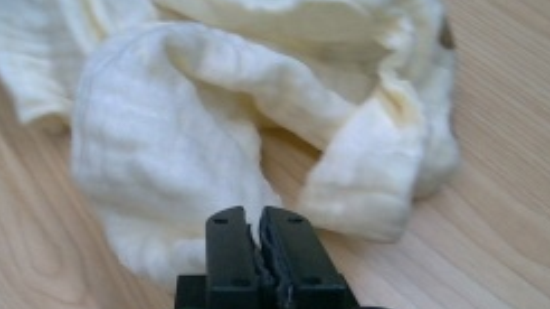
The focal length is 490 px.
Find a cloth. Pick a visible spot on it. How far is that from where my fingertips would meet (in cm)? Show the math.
Where the fingertips would meet: pixel (249, 250), depth ≈ 11.2 cm
Cloth: pixel (186, 113), depth ≈ 13.4 cm
Forward = object depth - fingertip depth = 13.4 - 11.2 = 2.2 cm
Right of the fingertips ≈ -1.6 cm
Down from the fingertips ≈ -3.6 cm
Straight-line distance = √(forward² + right² + down²) = √(2.2² + (-1.6)² + (-3.6)²) = 4.5 cm
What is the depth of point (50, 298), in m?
0.156
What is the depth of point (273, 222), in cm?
9.7
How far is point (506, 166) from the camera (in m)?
0.175
